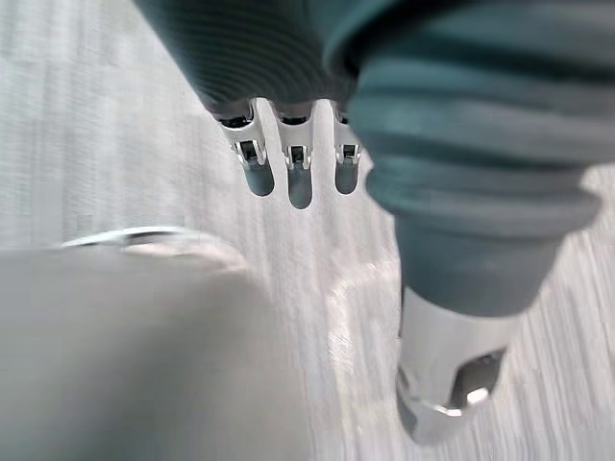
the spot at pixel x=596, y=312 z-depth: 79 centimeters
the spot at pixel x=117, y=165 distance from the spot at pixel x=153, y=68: 19 centimeters
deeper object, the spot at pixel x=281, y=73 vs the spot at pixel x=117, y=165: the spot at pixel x=117, y=165
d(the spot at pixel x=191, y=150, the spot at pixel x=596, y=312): 108 centimeters
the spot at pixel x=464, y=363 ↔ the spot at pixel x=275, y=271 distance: 46 centimeters
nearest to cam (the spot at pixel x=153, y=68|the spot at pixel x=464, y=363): the spot at pixel x=464, y=363
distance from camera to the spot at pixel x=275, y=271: 52 centimeters
